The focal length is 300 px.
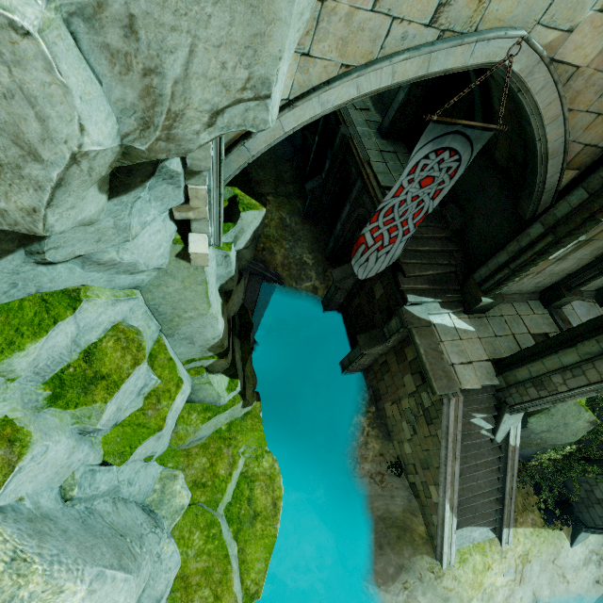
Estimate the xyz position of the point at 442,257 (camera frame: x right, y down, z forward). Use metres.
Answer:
(5.26, -1.64, 11.27)

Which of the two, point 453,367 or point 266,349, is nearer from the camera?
point 453,367

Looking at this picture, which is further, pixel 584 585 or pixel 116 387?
pixel 584 585

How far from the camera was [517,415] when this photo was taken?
10055 millimetres

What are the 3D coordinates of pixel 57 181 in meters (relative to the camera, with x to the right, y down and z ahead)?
(-2.05, -1.01, 2.53)

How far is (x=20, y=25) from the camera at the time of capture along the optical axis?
5.73 ft

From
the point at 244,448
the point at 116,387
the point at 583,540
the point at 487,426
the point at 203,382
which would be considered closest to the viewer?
the point at 116,387

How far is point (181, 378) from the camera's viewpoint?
6.45 m

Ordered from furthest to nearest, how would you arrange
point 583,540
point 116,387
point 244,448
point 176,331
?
point 583,540 → point 244,448 → point 176,331 → point 116,387

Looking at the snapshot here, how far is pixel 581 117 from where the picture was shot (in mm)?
6406

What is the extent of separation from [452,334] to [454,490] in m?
5.02

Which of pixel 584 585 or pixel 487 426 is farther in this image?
pixel 584 585

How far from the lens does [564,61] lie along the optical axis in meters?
5.32

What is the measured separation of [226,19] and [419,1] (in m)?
3.78

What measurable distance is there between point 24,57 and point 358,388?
14.3 meters

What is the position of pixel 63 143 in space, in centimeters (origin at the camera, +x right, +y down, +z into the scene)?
(-180, -119, 228)

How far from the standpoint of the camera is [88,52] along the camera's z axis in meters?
2.10

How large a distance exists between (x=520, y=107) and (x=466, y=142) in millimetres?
1479

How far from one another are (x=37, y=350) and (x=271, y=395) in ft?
33.7

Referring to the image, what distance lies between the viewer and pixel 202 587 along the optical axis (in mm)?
7094

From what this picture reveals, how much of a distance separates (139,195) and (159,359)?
3.77 metres

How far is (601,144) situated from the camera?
283 inches

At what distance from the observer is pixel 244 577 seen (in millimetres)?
8031
